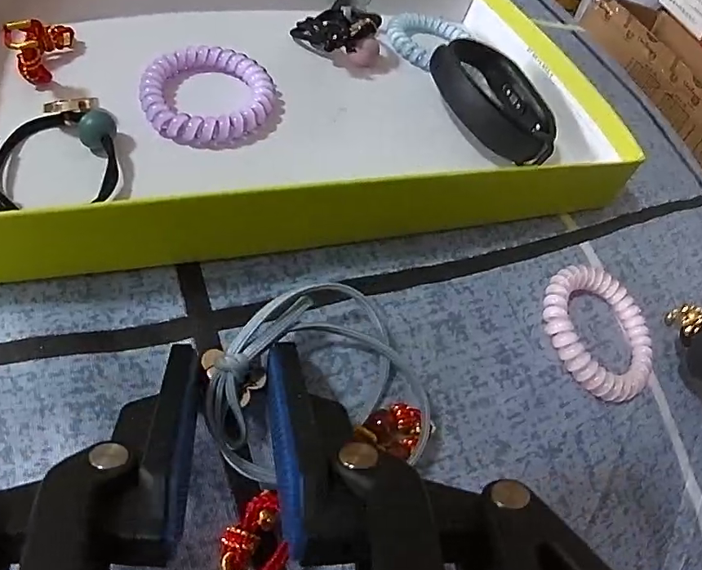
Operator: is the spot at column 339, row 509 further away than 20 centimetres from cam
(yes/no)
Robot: no
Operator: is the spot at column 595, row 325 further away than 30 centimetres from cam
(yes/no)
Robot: no
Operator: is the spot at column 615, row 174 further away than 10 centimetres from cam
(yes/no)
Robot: yes
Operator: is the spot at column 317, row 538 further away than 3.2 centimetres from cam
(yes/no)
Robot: yes
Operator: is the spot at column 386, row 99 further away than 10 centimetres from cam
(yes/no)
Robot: yes
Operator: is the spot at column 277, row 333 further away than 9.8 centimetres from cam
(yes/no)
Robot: yes
